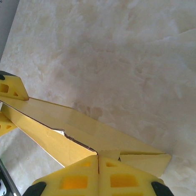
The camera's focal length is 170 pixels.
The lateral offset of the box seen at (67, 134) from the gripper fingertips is 2.3 centimetres to the left.
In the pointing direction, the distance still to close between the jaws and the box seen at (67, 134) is 3.4 centimetres.
